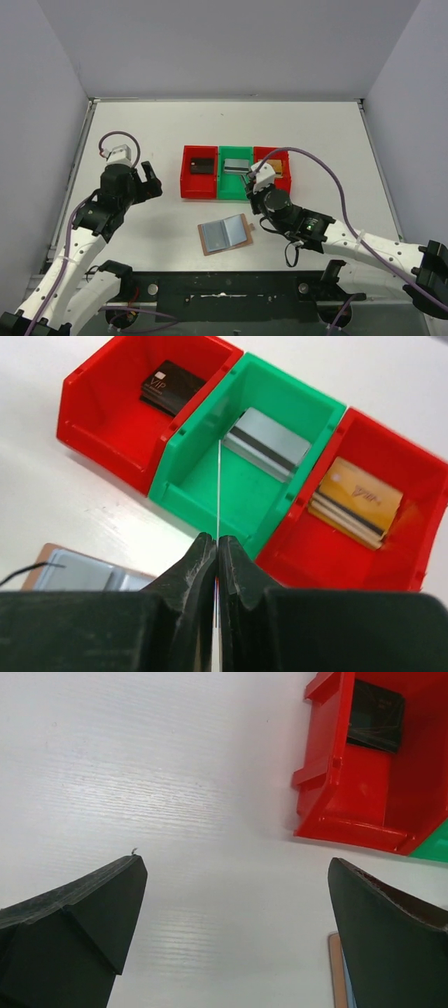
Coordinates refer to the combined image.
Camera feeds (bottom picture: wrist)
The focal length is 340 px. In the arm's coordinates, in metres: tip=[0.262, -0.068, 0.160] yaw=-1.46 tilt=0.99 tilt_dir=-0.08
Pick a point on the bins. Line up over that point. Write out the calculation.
Bins: at (363, 790)
Spot straight below the gripper: (195, 857)
Gap right in the image ≈ 0.171 m
Gap up in the image ≈ 0.068 m
Image right, in the arm's axes = (cos(yaw), sin(yaw)) = (cos(-1.46), sin(-1.46)) = (0.111, -0.994)
Image up, in the arm's axes = (-sin(yaw), cos(yaw)) = (0.994, 0.111)
Move = gap right × image right + gap up × image up = 0.171 × (0.111, -0.994) + 0.068 × (0.994, 0.111) = (0.087, -0.162) m
Goal = tip + move = (0.262, -0.068) + (0.087, -0.162) = (0.349, -0.230) m
Distance to move = √(0.087² + (-0.162)²) = 0.184 m
Lined up before the move (within 0.02 m)? 0.184 ≥ 0.02, so no
